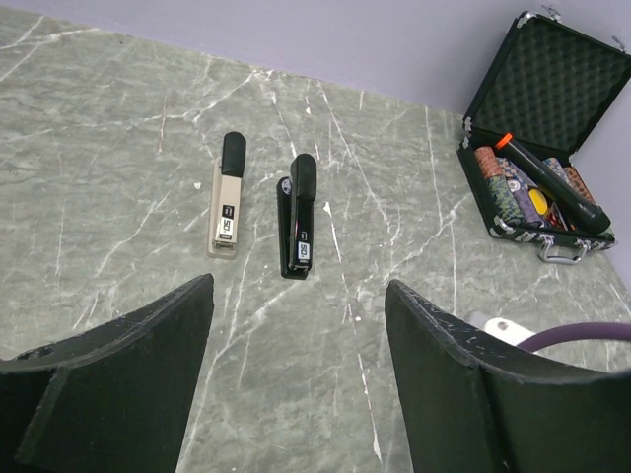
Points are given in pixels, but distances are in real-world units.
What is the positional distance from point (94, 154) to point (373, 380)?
0.42 metres

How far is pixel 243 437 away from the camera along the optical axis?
0.36m

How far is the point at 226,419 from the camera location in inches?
14.18

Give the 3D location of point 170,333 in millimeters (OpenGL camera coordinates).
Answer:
(-39, -26, -104)

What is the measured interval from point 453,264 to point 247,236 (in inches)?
12.23

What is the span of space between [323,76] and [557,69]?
1.399 ft

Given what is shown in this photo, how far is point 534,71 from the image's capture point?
686 millimetres

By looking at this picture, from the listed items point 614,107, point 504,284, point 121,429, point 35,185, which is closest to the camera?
point 121,429

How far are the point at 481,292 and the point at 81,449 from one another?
1.909 ft

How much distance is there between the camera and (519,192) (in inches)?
26.73

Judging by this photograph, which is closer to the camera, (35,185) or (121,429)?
(121,429)

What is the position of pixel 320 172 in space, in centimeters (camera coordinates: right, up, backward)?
(1.0, 9.8, -57.4)

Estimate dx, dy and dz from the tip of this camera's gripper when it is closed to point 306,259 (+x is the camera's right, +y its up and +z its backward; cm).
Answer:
(-0.3, -0.6, -29.3)

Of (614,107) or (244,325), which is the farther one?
(614,107)

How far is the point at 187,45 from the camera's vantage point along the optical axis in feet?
1.99

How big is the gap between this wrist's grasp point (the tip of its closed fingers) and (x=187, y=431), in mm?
271

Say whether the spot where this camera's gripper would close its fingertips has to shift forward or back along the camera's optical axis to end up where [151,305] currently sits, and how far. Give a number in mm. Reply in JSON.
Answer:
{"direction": "back", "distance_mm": 42}

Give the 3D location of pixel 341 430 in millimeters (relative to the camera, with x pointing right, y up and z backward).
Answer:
(28, -196, -394)

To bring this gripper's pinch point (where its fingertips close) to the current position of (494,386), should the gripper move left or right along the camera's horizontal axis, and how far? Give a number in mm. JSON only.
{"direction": "right", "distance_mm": 35}

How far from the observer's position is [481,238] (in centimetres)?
63.3

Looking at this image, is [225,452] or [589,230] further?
[589,230]

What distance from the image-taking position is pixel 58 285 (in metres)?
0.37

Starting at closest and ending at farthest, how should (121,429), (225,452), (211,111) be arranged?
(121,429) < (225,452) < (211,111)

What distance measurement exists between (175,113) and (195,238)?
0.659 ft

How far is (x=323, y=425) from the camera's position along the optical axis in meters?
0.39

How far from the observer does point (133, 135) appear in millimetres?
486

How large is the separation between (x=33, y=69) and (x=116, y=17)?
15.0 centimetres
